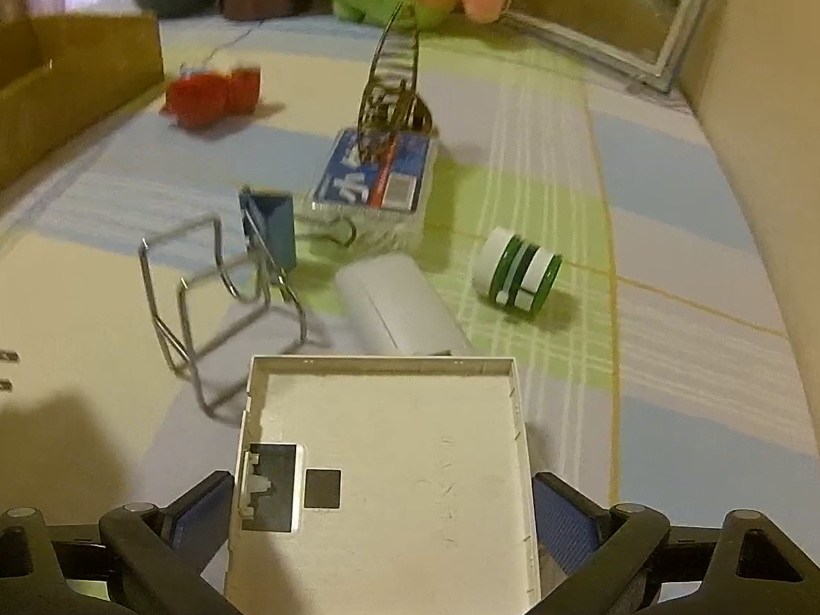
In a photo editor, should I drag the green-and-white spool left or right to bring it horizontally closer to the red toy? Answer: left
Name the side of the red toy where the green-and-white spool isn't, right or left. Answer: left
Going from the bottom of the image toward the top, which do you get to later: the green-and-white spool or the red toy? Answer: the red toy
